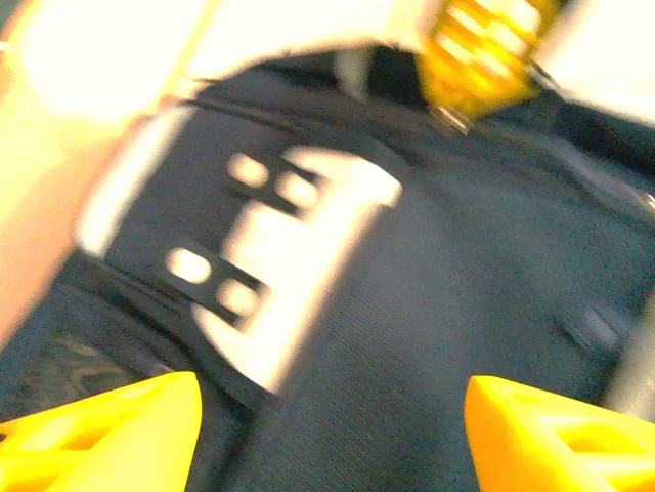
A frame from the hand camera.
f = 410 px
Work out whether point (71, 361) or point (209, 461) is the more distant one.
Point (71, 361)
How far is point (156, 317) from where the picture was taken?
~212 mm
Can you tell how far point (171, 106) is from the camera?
~273 mm
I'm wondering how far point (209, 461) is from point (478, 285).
~134 mm
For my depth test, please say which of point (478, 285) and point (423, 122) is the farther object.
Point (423, 122)
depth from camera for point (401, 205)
~181 mm
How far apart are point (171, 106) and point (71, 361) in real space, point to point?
~171 mm
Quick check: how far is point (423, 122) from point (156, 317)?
~170 mm
